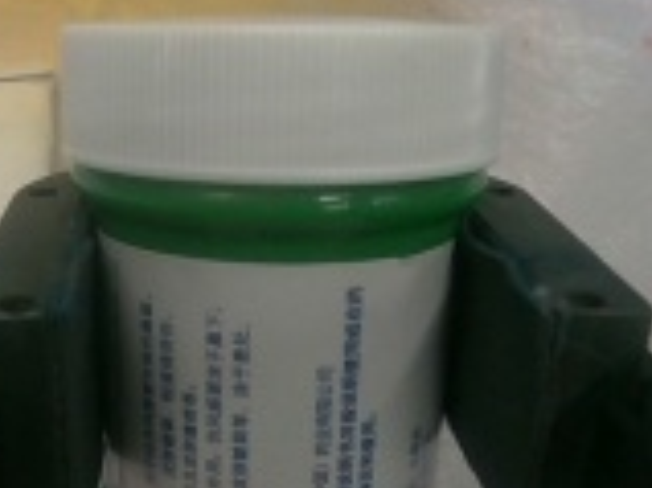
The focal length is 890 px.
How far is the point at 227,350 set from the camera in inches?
3.27

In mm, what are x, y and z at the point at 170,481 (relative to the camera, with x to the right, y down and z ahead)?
(-16, 24, 88)

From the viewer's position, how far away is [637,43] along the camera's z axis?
17.9 cm

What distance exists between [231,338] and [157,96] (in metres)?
0.02

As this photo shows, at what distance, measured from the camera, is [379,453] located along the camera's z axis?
0.290 ft

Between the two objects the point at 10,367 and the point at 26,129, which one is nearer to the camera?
the point at 10,367

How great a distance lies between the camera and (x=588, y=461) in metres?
0.08

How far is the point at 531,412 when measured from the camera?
0.08 meters

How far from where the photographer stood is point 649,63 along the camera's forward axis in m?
0.18

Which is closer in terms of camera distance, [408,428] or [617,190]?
[408,428]

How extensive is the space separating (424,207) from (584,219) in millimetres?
74

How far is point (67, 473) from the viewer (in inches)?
2.98

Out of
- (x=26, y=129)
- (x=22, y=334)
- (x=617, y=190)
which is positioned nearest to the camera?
(x=22, y=334)

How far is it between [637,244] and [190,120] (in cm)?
9.5

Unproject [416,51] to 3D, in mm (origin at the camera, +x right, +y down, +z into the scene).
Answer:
(8, -17, 83)

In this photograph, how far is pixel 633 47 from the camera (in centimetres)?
17.8

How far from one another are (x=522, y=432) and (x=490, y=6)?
11.6 cm
